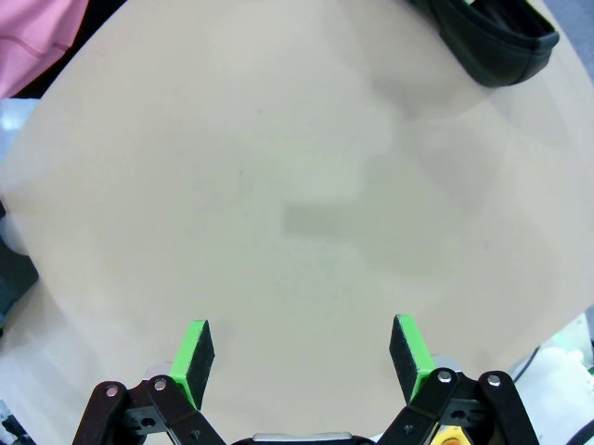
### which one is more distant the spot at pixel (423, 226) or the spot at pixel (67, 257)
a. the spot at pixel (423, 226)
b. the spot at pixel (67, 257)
b.

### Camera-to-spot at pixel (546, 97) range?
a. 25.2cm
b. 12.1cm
a.

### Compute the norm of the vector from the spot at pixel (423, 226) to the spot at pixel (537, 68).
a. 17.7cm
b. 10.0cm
a.

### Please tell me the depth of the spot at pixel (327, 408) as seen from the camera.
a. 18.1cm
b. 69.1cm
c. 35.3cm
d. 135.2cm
c.

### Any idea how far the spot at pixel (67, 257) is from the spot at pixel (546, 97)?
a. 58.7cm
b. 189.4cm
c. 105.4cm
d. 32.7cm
a.

